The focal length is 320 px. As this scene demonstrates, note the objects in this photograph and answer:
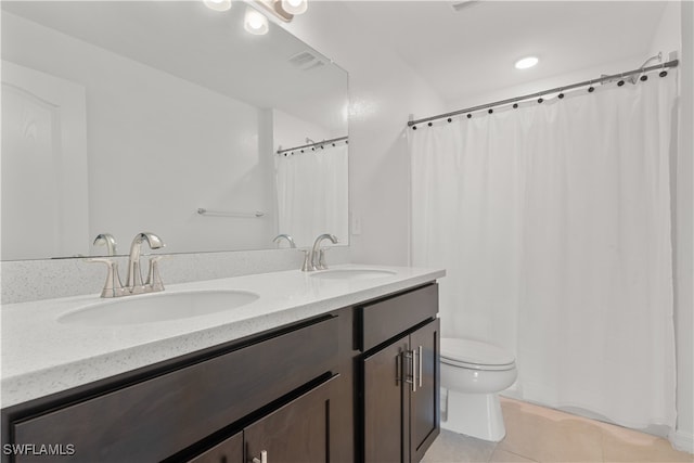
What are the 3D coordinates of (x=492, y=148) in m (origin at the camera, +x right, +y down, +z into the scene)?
(0.93, -0.53, 2.04)

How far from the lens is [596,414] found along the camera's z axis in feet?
5.90

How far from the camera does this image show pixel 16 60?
0.78m

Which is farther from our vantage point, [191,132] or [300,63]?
[300,63]

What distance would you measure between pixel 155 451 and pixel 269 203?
1029mm

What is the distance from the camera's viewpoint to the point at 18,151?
2.53ft

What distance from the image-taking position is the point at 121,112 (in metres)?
0.96

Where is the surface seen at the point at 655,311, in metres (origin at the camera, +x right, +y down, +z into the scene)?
(1.52, 0.40, 1.59)

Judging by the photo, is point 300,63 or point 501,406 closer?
point 300,63

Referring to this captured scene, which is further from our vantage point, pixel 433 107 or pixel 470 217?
pixel 433 107

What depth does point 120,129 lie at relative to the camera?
96 cm

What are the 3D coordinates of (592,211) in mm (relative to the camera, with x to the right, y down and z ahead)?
(1327, -105, 1738)

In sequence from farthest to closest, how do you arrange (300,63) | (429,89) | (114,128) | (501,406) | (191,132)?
1. (429,89)
2. (501,406)
3. (300,63)
4. (191,132)
5. (114,128)

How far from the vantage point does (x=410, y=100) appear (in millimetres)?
2387

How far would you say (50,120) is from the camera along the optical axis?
82 centimetres

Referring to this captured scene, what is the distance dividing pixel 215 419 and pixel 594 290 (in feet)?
6.43

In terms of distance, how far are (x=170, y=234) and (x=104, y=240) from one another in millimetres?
217

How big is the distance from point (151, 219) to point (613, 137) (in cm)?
217

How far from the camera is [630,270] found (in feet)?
5.39

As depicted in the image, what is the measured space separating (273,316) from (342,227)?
3.80 ft

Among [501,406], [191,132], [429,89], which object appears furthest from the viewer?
[429,89]

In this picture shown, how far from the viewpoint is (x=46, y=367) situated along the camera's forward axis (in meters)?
0.40

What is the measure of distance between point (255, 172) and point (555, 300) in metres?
1.77
